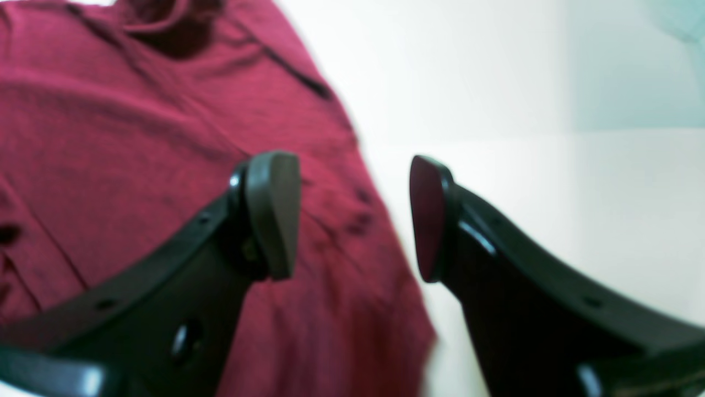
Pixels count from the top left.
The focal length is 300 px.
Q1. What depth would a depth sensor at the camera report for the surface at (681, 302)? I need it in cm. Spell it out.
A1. nineteen centimetres

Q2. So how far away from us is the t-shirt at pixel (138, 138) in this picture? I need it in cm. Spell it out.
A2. twenty centimetres

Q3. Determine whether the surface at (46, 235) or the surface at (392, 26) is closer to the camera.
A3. the surface at (46, 235)

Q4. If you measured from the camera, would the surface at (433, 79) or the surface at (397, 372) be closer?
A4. the surface at (397, 372)

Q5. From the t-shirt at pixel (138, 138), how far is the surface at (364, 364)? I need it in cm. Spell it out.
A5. twenty-one centimetres

